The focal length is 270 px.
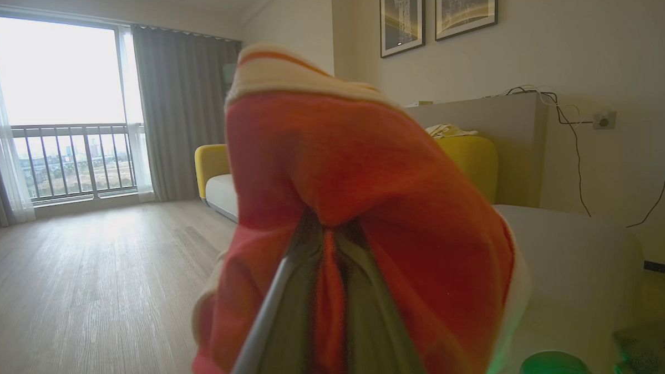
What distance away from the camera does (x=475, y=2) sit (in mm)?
1526

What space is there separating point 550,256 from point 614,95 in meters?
1.106

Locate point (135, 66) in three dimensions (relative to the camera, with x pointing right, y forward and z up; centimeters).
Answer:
(-203.7, 271.4, 124.4)

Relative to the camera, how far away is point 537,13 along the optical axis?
132.2 cm

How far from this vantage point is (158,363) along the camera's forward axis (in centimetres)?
85.0

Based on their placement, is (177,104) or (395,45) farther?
(177,104)

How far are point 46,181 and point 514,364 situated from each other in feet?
11.923

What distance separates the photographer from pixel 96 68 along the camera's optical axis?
2.593 meters

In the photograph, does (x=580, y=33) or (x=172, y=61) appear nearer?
(x=580, y=33)

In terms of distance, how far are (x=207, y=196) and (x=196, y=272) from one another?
132.5 centimetres

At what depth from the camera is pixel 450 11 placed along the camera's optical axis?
1.643 metres

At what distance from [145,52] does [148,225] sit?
185.3 cm

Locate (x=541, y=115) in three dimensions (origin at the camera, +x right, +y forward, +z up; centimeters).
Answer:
(100.0, 124.3, 34.3)

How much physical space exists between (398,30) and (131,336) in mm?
2287

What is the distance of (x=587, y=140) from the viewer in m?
1.269

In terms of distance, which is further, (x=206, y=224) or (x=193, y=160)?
(x=193, y=160)

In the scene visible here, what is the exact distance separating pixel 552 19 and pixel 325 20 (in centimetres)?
154.4

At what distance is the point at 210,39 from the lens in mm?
3068

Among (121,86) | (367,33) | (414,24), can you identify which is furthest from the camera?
(121,86)

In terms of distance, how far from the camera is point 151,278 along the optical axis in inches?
53.99

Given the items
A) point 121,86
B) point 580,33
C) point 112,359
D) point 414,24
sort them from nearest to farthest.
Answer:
point 112,359 < point 580,33 < point 414,24 < point 121,86

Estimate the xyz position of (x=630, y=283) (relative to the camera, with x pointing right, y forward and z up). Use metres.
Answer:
(0.677, 0.575, -0.221)

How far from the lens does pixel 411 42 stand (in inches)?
73.46
